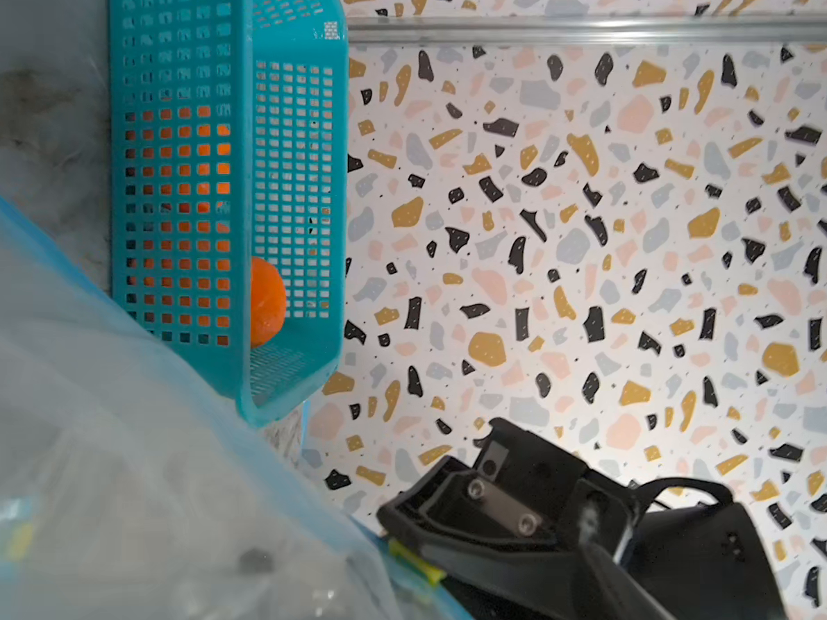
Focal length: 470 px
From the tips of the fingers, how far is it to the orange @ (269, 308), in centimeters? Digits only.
31.5
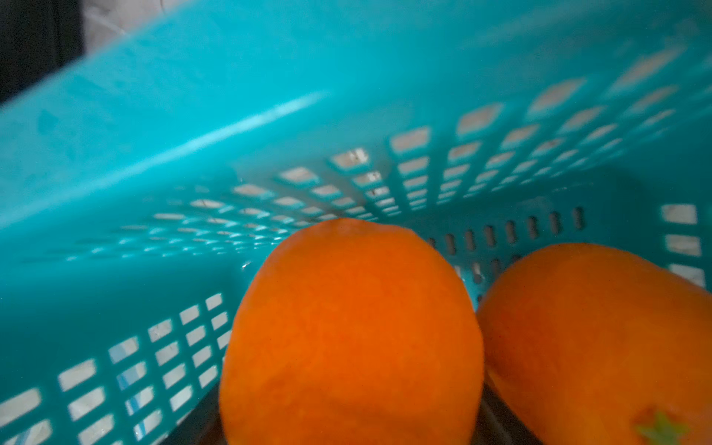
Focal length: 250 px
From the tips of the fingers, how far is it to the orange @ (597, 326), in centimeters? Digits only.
7.8
